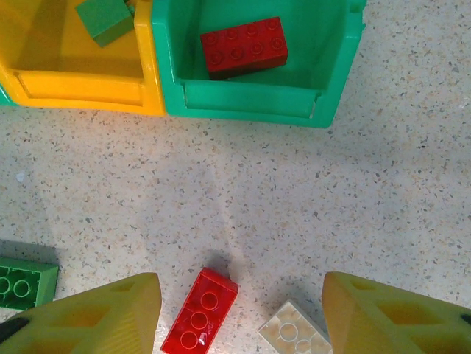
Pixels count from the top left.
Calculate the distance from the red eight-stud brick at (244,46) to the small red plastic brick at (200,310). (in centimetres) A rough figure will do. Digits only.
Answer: 20
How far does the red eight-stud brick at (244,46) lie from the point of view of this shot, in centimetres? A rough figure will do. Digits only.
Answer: 22
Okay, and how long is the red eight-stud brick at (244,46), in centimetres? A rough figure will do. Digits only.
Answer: 6
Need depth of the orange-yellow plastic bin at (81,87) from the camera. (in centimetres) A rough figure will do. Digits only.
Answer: 21
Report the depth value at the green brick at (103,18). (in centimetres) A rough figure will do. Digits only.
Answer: 23
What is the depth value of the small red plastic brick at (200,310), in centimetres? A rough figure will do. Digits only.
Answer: 21
